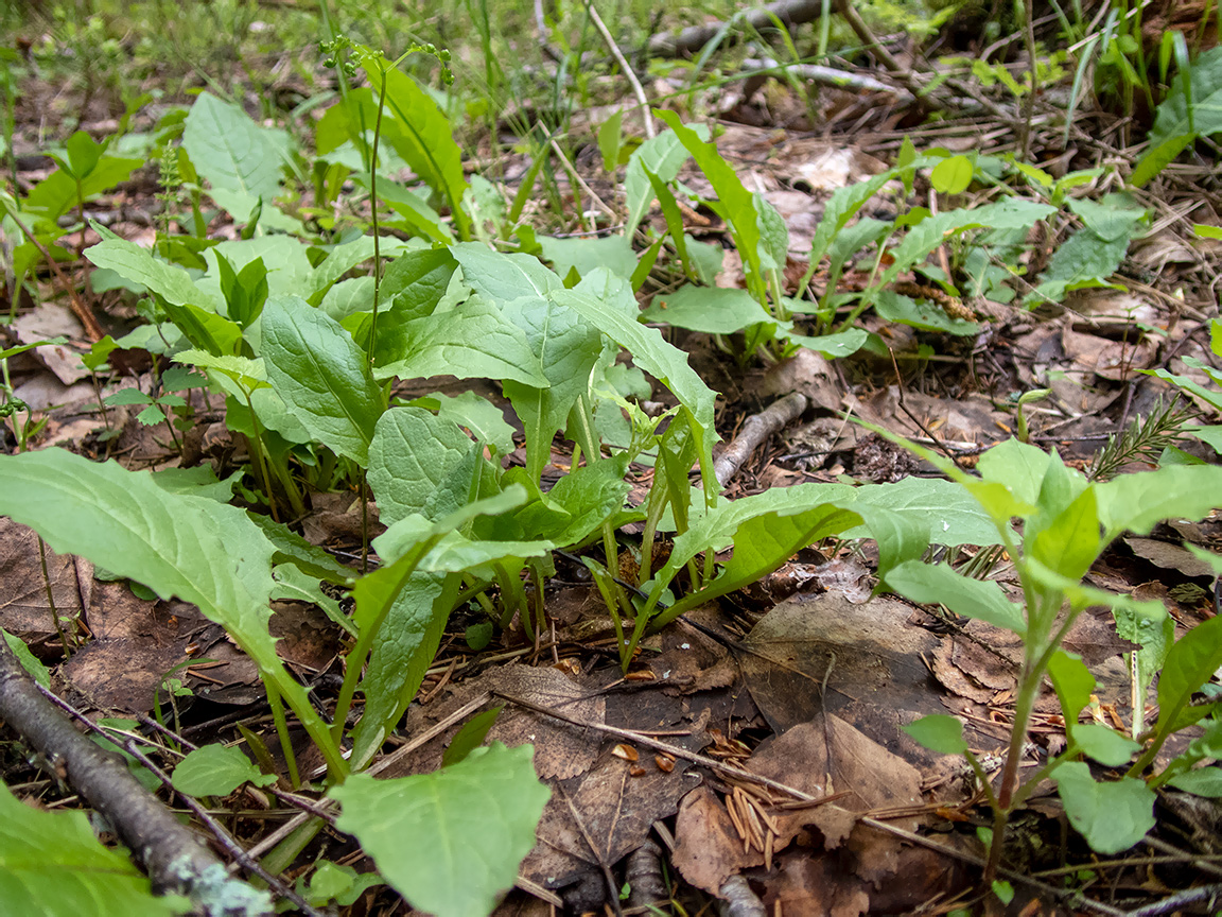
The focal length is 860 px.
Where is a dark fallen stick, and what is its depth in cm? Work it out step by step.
Position in the image: (756, 434)
Endpoints: (715, 474), (801, 393)
Size in the image = √((801 - 715)² + (474 - 393)²) = 118 px
True size ≈ 7.3 cm
Distance from the camera = focal length · true size / size in the image = 860 · 7.3 / 118 = 53.2 cm
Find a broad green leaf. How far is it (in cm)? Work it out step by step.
Position in the image: (761, 550)
Endpoints: (638, 621), (843, 508)
Size in the image = √((843 - 638)² + (621 - 508)²) = 234 px
True size ≈ 9.9 cm
Distance from the camera = focal length · true size / size in the image = 860 · 9.9 / 234 = 36.4 cm
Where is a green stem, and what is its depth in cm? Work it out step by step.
Position in the image: (282, 732)
Endpoints: (267, 680), (297, 788)
Size in the image = √((297 - 267)² + (788 - 680)²) = 112 px
True size ≈ 4.3 cm
Distance from the camera = focal length · true size / size in the image = 860 · 4.3 / 112 = 33.0 cm
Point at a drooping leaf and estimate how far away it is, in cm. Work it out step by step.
Position in the image: (653, 366)
Endpoints: (576, 290), (715, 490)
Size in the image = √((715 - 576)² + (490 - 290)²) = 244 px
True size ≈ 11.1 cm
Distance from the camera = focal length · true size / size in the image = 860 · 11.1 / 244 = 39.1 cm
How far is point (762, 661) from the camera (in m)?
0.38
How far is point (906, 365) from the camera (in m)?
0.62
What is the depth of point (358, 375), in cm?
41.9
